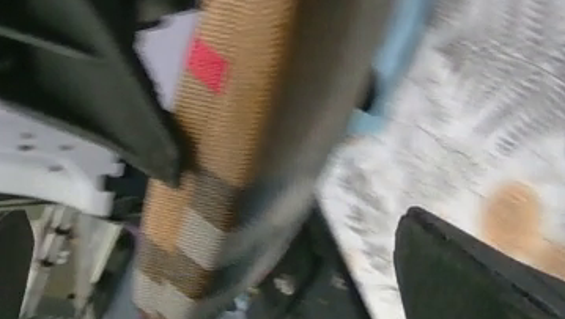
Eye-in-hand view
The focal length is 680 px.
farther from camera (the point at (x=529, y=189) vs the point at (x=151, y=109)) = point at (x=529, y=189)
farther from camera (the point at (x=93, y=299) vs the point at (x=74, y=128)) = point at (x=93, y=299)
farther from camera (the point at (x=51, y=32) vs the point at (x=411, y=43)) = point at (x=411, y=43)
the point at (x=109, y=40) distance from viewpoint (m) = 0.160
